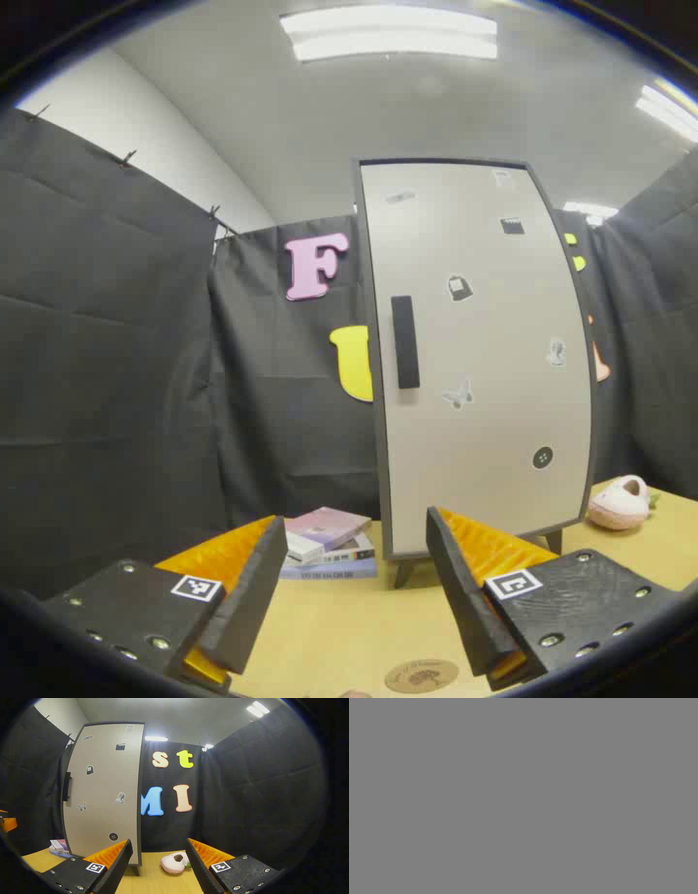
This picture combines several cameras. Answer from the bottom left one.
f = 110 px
the cabinet at x=102, y=795–the point at x=96, y=821 distance:
13.1 cm
the cabinet at x=102, y=795 distance from lens:
38.3 cm
nearer item, the point at x=96, y=821 vs the point at x=224, y=767:
the point at x=96, y=821
